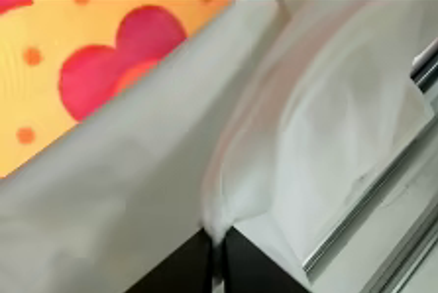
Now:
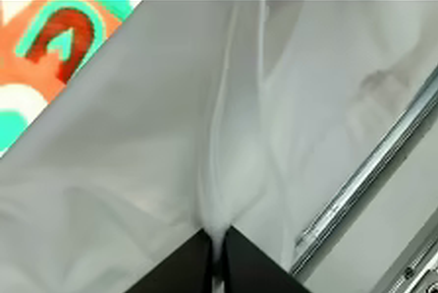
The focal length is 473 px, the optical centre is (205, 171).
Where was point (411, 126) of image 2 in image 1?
[352, 215]
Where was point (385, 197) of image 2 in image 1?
[324, 278]
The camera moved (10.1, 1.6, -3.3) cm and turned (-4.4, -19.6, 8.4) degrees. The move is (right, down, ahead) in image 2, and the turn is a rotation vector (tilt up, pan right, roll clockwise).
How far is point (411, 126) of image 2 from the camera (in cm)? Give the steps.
Same point in image 1: (352, 215)
Lens distortion: small
Corrected for the turn = (352, 215) rotated by (4.4, 19.6, -8.4) degrees = (562, 144)
Parallax in x = 562 − 411 = 151 px
Pixels from centre = 562 − 205 = 357 px
Depth = (focal length × move right − pixels from centre × move ahead) ÷ parallax = (473 × 10.1 − 357 × (-3.3)) ÷ 151 = (4777.3 − (-1178.1)) ÷ 151 = 5955.4 ÷ 151 = 39.4 cm
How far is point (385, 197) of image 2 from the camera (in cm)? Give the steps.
Same point in image 1: (324, 278)
Lens distortion: small
Corrected for the turn = (324, 278) rotated by (4.4, 19.6, -8.4) degrees = (532, 221)
Parallax in x = 532 − 385 = 147 px
Pixels from centre = 532 − 205 = 327 px
Depth = (focal length × move right − pixels from centre × move ahead) ÷ parallax = (473 × 10.1 − 327 × (-3.3)) ÷ 147 = (4777.3 − (-1079.1)) ÷ 147 = 5856.4 ÷ 147 = 39.8 cm
